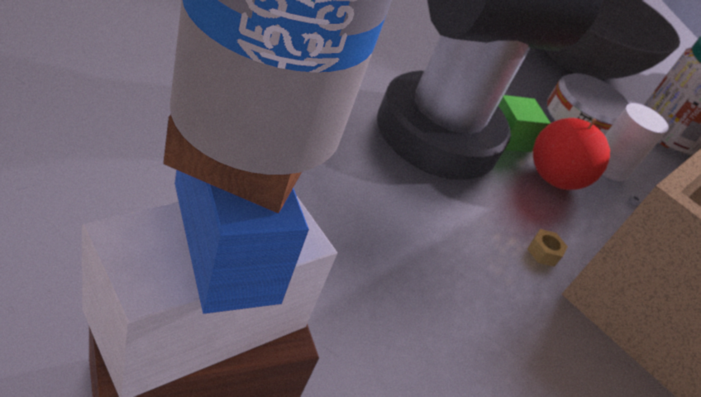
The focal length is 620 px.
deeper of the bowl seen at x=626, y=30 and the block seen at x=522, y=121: the bowl
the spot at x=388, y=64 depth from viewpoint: 64.8 centimetres
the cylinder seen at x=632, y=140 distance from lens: 58.7 centimetres
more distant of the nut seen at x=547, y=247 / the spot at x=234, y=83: the nut seen at x=547, y=247
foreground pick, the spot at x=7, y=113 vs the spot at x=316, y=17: the spot at x=316, y=17
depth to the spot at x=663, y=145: 69.7 centimetres
